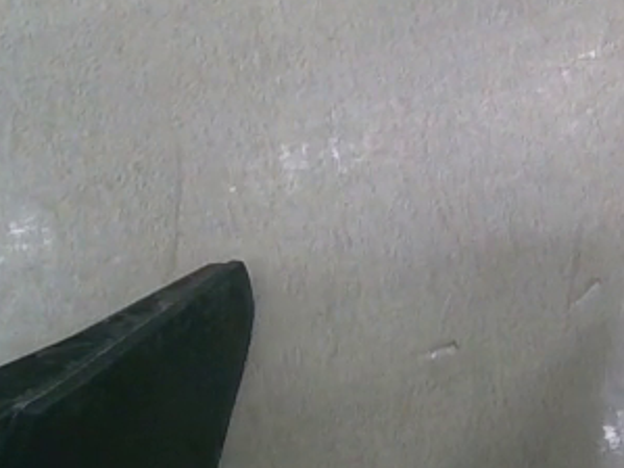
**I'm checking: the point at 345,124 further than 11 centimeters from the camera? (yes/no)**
yes

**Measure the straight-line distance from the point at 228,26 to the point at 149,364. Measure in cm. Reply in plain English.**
About 6.8 centimeters apart.

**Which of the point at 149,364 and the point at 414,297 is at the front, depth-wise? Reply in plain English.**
It's the point at 149,364.

